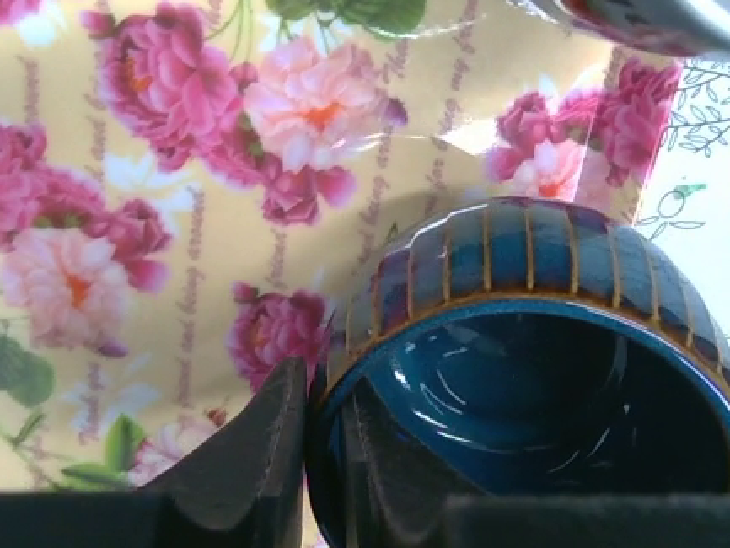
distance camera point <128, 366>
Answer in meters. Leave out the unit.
0.170

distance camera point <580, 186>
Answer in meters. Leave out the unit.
0.182

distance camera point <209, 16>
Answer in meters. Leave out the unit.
0.145

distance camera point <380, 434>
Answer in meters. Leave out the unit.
0.099

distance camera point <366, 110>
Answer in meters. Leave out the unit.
0.160

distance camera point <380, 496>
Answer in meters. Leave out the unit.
0.075

